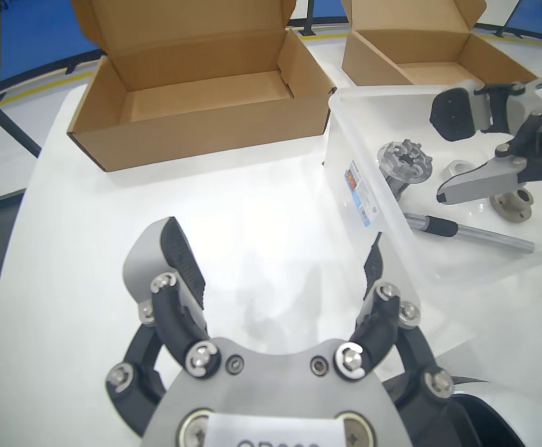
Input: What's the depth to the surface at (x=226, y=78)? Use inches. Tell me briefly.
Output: Looks like 14.5 inches.
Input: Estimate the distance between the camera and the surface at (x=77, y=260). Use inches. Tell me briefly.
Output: Estimated at 8.4 inches.
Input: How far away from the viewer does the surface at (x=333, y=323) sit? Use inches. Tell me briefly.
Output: 7.3 inches from the camera.
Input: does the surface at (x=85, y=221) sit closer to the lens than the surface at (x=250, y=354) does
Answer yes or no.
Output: No
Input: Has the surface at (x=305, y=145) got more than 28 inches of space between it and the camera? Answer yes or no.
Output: No
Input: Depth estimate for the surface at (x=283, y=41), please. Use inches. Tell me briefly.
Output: Maybe 13.4 inches.
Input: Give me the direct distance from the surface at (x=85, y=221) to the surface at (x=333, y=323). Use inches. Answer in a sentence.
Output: The distance is about 11.8 inches.
